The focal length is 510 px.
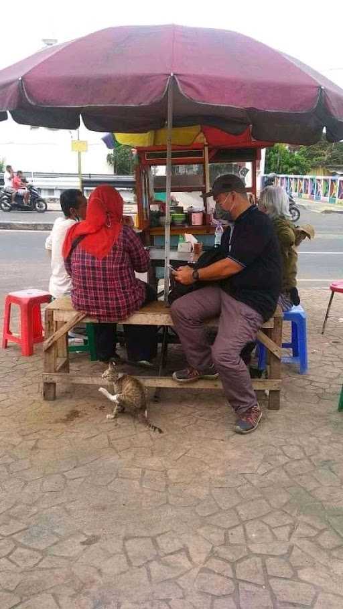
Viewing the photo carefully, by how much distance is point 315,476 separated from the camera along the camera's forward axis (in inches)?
111

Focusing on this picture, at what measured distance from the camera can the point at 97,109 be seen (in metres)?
4.34

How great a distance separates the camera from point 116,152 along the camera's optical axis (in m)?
23.8

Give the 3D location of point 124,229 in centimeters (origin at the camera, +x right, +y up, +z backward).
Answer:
(-32, 51, -347)

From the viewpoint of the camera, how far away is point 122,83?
8.59 ft

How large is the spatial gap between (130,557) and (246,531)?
0.56 m

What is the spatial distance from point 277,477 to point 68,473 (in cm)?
115

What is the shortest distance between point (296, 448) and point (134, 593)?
1431mm

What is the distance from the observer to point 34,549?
88.7 inches

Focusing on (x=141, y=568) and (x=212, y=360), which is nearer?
(x=141, y=568)

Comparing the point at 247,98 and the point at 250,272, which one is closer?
the point at 247,98

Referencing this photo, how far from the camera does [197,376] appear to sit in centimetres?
350

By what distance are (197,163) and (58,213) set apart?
13.3m

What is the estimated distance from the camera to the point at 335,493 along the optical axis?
2.68 meters

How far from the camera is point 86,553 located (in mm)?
2232

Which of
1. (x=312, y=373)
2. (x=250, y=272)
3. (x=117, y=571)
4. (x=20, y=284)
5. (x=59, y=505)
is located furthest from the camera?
(x=20, y=284)

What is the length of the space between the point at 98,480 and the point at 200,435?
30.2 inches

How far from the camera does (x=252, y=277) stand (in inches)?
129

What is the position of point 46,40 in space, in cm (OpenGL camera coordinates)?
(-303, 640, -1236)

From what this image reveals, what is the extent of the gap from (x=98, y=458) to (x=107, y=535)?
64 cm

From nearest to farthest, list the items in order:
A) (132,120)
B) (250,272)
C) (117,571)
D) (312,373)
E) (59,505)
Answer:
(117,571) < (59,505) < (250,272) < (312,373) < (132,120)

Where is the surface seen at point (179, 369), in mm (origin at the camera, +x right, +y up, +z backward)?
(70, -539, -4254)

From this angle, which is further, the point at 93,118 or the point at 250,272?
the point at 93,118
